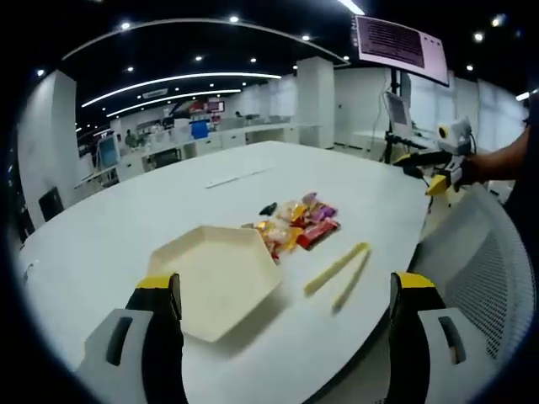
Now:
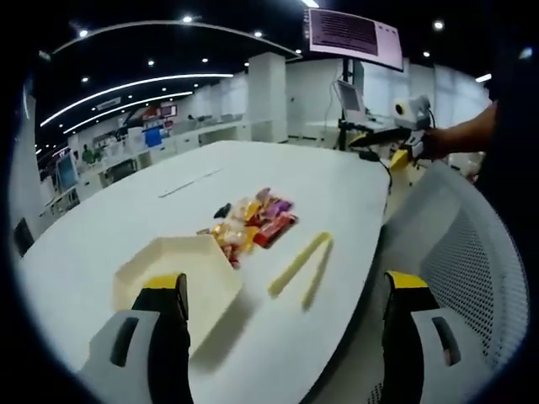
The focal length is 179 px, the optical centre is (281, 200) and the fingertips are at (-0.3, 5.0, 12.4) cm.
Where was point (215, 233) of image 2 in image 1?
[260, 229]
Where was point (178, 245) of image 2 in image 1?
[222, 235]
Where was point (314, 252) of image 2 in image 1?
[351, 260]
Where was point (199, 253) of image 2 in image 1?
[242, 245]
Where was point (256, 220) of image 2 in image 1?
[301, 221]
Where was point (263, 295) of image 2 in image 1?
[298, 293]
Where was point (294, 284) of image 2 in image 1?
[328, 287]
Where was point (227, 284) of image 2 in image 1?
[267, 278]
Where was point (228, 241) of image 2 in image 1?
[272, 238]
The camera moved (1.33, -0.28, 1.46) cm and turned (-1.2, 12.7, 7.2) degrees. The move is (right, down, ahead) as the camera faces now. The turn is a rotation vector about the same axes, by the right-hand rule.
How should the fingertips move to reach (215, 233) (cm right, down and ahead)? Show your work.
Same point in image 1: (260, 229)
Lens distortion: small
With the camera's turn undone = (260, 229) rotated by (1.2, -12.7, -7.2) degrees = (222, 232)
Shift in x = 222 − 215 = 7 px, too small to triangulate
Estimated depth ≈ 31.4 cm
Right of the camera ≈ -12.4 cm
Down from the camera ≈ 6.2 cm
Offset = (right, down, depth) − fingertips = (-12.4, 6.2, 31.4) − (-0.3, 5.0, 12.4) = (-12.1, 1.2, 19.0) cm
Between the fingers? no
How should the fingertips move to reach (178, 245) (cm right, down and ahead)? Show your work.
Same point in image 1: (222, 235)
Lens distortion: too large to triangulate
Estimated depth ≈ 26.6 cm
Right of the camera ≈ -17.8 cm
Down from the camera ≈ 7.8 cm
Offset = (right, down, depth) − fingertips = (-17.8, 7.8, 26.6) − (-0.3, 5.0, 12.4) = (-17.5, 2.8, 14.2) cm
Between the fingers? no
